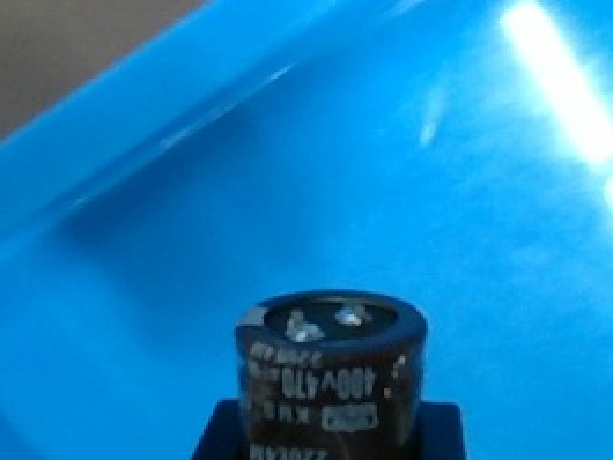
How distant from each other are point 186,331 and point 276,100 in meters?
0.059

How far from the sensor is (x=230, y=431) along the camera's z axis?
154 millimetres

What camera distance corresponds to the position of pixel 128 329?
0.692 ft

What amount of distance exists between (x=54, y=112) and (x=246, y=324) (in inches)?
2.04

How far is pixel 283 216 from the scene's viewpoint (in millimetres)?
199

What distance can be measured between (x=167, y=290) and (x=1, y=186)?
5.4 cm

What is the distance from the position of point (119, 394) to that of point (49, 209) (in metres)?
0.067

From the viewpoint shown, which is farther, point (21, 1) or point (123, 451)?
point (123, 451)

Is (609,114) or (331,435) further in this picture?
(609,114)

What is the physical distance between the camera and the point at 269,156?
19.3 cm

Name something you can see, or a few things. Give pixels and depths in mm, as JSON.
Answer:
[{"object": "dark brown electrolytic capacitor", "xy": [329, 451], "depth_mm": 130}]

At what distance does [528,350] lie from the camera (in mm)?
216

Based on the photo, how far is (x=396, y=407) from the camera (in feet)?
0.426

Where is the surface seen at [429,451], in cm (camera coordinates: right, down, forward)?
(1.9, 3.5, 14.3)

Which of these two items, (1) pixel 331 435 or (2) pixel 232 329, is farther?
(2) pixel 232 329

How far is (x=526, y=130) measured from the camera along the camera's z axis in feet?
0.630

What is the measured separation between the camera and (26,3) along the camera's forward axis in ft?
0.603

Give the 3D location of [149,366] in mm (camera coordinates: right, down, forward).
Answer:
(-36, 31, 215)
